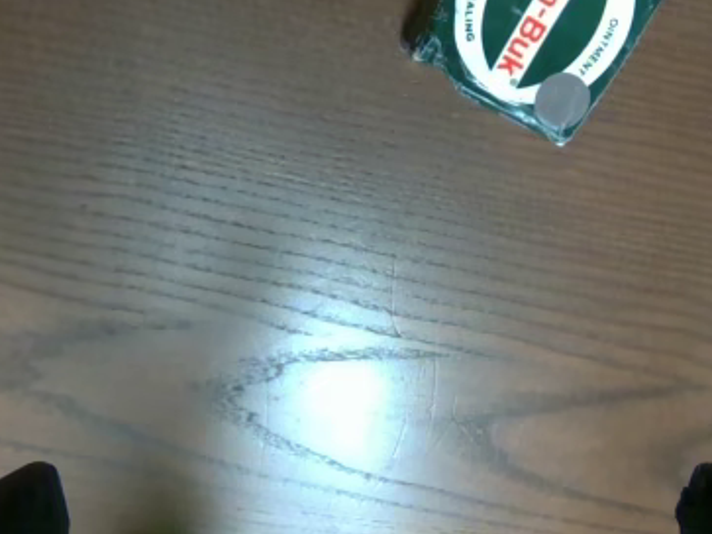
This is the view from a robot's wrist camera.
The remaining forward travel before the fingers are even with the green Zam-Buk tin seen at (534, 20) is 5.3 inches.
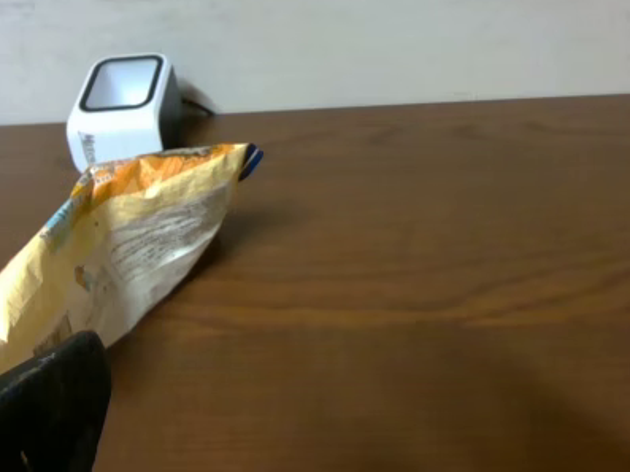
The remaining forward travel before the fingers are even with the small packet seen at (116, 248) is 7.4 inches.
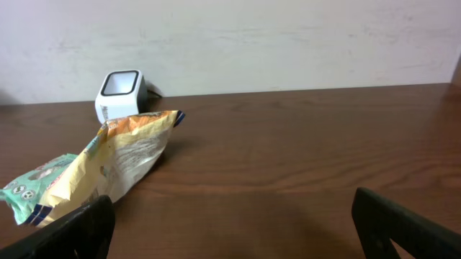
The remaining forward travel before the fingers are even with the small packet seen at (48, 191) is 4.2 inches.
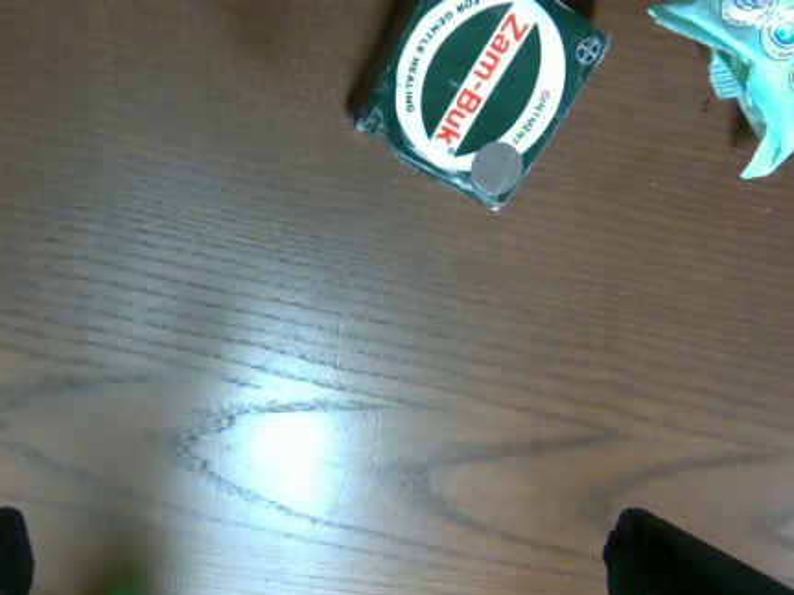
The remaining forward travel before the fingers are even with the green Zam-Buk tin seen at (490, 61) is 5.3 inches.
